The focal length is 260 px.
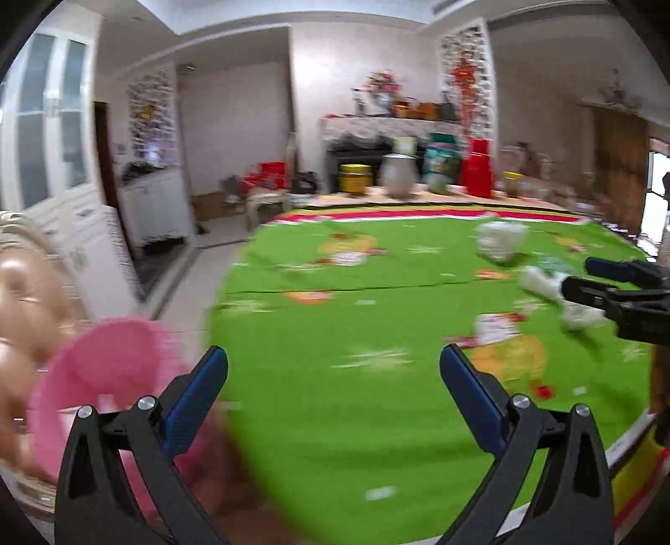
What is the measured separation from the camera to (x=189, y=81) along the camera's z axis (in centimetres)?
269.3

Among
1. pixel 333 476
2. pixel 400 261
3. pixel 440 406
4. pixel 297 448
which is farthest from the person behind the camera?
pixel 400 261

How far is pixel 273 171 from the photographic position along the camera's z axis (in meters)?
2.676

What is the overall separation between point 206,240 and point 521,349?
128.43 inches

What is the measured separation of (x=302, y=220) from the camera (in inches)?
25.51

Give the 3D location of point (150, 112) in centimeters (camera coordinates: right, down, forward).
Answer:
(-232.9, -207.5, 215.6)

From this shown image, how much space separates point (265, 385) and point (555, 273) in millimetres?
462

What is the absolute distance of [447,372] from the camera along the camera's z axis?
10.1 cm

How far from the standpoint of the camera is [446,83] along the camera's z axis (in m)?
2.248

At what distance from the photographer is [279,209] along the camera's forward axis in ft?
9.980

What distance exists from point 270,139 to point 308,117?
1245 mm

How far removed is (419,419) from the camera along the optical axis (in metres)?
0.180

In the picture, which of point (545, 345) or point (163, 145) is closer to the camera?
point (545, 345)

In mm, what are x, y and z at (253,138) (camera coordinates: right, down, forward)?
(-1216, -2055, 3359)

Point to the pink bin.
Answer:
[104, 369]

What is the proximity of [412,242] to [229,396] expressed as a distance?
0.426 metres

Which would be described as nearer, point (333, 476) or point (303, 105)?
point (333, 476)

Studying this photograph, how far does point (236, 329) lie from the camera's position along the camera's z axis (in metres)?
0.296
